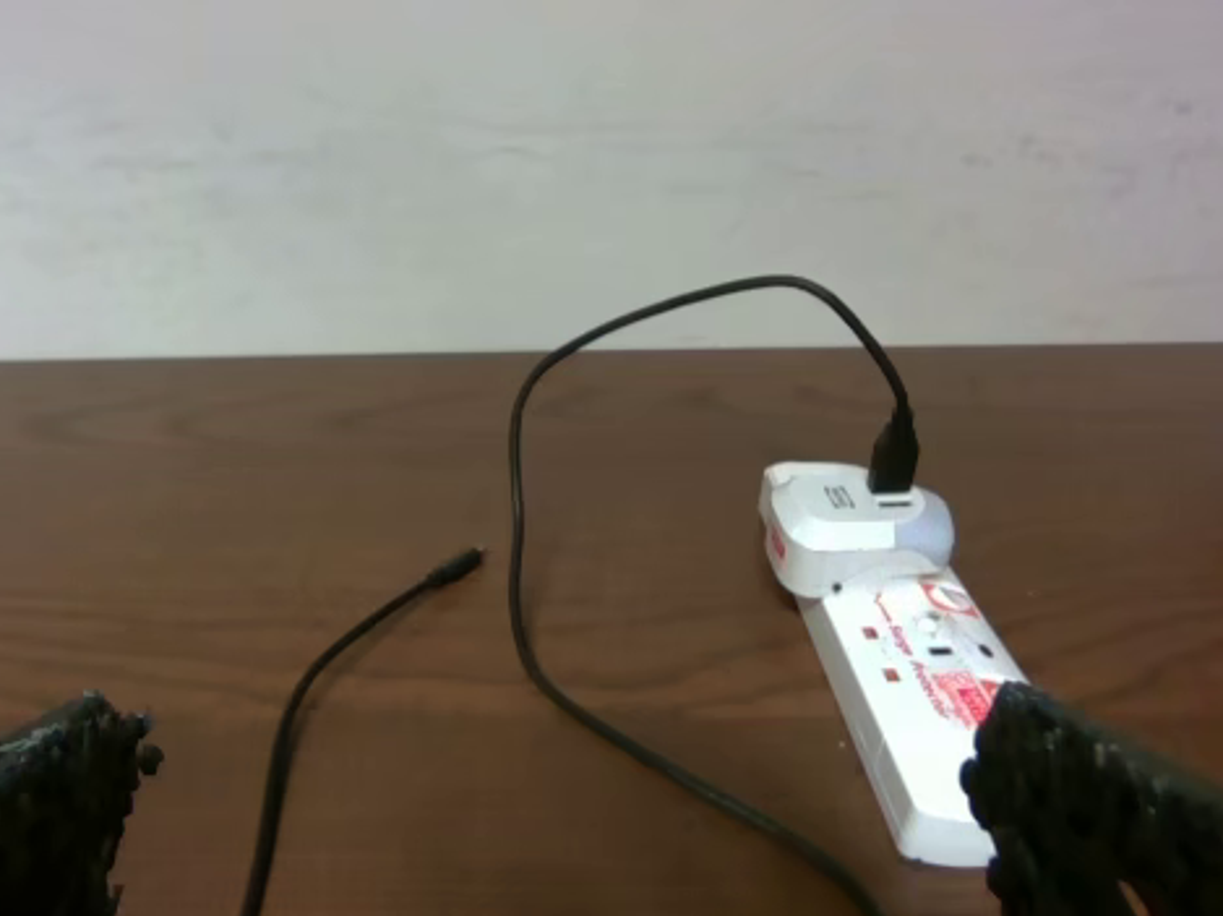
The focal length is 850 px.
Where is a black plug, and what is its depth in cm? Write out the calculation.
Pixel: (893, 468)
Edge pixels: (888, 492), (904, 407)
Size in pixels = sqrt((904 - 888)^2 + (492 - 407)^2) = 86 px
Actual size: about 3.6 cm
Depth = focal length * actual size / size in pixels = 850 * 3.6 / 86 = 35.6 cm
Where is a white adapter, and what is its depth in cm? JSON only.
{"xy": [859, 544], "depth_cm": 33.0}
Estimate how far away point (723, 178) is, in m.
0.562
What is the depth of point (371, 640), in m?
0.364
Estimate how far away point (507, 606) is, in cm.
38.0
